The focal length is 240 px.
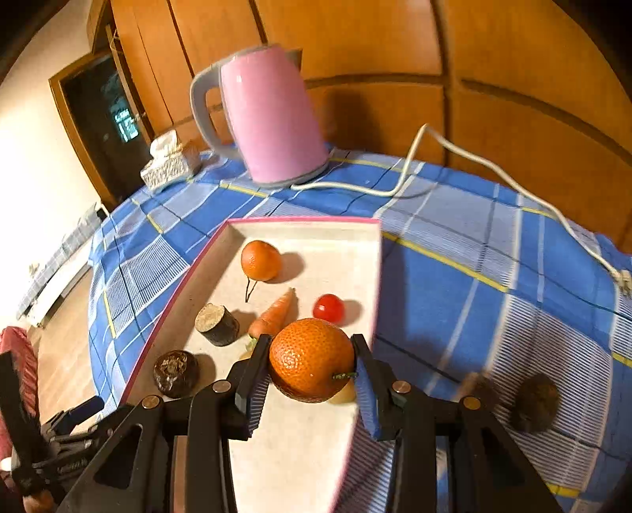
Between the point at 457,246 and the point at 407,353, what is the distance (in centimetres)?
13.7

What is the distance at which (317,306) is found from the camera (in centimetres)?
18.9

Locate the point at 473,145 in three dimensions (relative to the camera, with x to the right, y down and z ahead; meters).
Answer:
(0.268, -0.216, 0.292)

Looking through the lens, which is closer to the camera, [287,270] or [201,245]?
[287,270]

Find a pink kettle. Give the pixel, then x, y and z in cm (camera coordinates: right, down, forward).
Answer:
(273, 118), at (-5.5, -23.1, 30.2)

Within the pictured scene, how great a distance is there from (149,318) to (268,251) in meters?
0.180

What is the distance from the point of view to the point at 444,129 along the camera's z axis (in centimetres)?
30.9

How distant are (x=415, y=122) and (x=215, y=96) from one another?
2.107ft

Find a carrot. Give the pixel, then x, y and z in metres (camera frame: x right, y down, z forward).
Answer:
(273, 314), at (-0.031, 0.032, 0.198)

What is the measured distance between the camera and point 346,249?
253mm

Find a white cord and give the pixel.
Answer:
[454,146]

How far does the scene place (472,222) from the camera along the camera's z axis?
248 mm

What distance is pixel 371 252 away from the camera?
0.785 ft

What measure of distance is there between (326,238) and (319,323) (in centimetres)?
17.3

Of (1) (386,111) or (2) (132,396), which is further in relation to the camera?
(1) (386,111)

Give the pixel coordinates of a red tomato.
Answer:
(329,309)

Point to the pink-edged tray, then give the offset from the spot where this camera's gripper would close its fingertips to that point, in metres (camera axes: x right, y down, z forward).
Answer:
(356, 245), offset (0.047, -0.069, 0.122)

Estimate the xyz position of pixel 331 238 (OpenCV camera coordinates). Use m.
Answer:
(0.023, -0.041, 0.261)

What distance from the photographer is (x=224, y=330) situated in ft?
0.644

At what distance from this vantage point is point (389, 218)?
273 millimetres

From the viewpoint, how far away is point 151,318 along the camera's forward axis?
251mm

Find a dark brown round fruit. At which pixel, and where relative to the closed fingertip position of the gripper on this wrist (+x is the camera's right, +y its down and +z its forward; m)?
[176,373], offset (-0.111, 0.043, 0.036)

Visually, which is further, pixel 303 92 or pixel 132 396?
pixel 303 92
